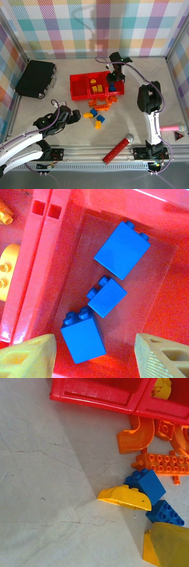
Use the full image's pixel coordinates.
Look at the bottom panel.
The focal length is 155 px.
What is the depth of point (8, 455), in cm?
17.9
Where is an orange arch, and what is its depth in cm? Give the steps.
Location: (137, 435)
Opposite edges: (116, 434), (154, 434)
Size in pixels = 154 - 116 = 38 px
Real size ≈ 6.1 cm
Depth = focal length · real size / size in pixels = 155 · 6.1 / 38 = 24.9 cm
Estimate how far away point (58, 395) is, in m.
0.180
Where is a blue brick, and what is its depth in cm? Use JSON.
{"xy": [145, 484], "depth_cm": 20.2}
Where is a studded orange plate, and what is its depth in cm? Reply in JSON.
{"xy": [162, 462], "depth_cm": 23.7}
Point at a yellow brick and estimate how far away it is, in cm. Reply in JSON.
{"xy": [125, 496], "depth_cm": 18.7}
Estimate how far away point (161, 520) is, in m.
0.216
